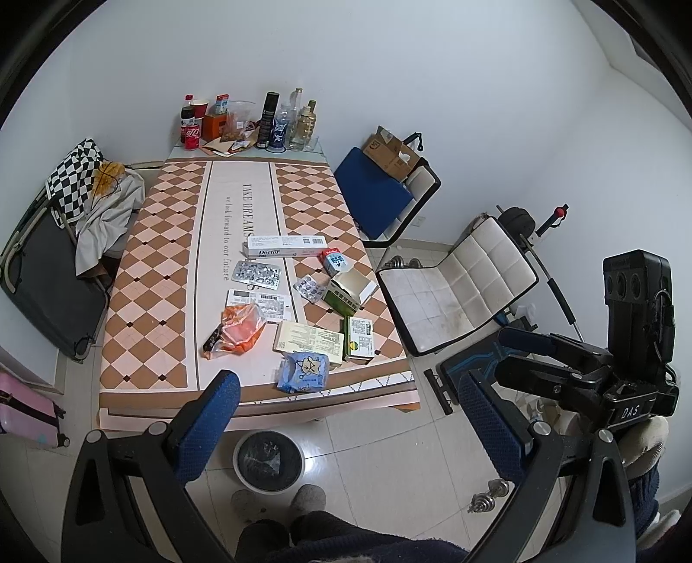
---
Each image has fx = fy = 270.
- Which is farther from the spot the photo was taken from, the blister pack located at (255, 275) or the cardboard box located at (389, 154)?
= cardboard box
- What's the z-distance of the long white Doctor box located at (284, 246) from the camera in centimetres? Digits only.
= 65.4
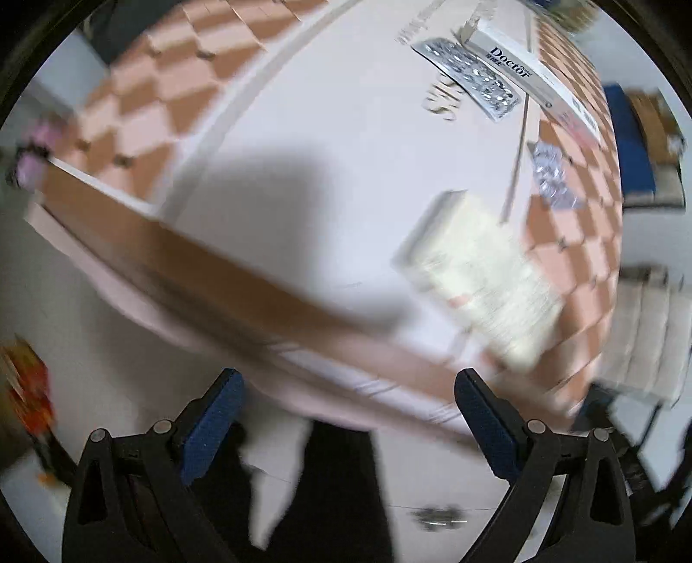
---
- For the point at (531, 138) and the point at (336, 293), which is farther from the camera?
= point at (531, 138)
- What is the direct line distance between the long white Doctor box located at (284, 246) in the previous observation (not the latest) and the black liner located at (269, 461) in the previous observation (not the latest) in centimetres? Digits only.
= 84.8
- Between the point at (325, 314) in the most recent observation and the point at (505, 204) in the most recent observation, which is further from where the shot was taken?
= point at (505, 204) in the most recent observation
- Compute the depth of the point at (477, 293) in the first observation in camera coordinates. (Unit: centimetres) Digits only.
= 118.4
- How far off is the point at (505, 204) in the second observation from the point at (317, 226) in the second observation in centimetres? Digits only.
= 17.6
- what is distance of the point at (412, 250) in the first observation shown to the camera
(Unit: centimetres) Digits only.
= 218.3
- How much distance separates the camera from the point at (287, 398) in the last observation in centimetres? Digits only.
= 18.0
